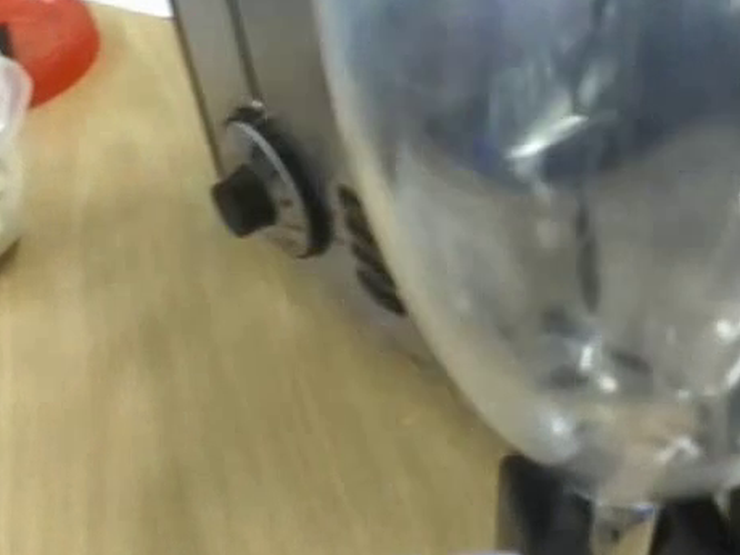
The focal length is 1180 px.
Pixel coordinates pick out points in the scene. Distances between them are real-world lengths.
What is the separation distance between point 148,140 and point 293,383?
16.7cm

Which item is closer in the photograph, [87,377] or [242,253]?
[87,377]

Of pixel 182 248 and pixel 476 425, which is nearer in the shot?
pixel 476 425

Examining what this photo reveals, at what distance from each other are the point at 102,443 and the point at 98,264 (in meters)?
0.094

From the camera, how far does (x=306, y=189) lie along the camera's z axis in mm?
357

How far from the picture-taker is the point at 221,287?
421 mm

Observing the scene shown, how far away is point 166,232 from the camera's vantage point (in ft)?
1.483

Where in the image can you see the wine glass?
[735,166]

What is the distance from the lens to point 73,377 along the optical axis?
400mm

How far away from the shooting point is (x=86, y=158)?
1.645 ft

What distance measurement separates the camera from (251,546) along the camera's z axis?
0.332m

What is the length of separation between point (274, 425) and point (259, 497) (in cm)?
2.9

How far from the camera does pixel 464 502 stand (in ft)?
1.081

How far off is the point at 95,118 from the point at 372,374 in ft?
0.705

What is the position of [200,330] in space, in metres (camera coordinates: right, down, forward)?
(-0.058, 0.019, 0.407)

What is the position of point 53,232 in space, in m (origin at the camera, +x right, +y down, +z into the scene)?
(-0.123, -0.017, 0.466)

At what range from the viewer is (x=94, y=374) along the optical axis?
15.73 inches

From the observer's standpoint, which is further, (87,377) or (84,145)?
(84,145)
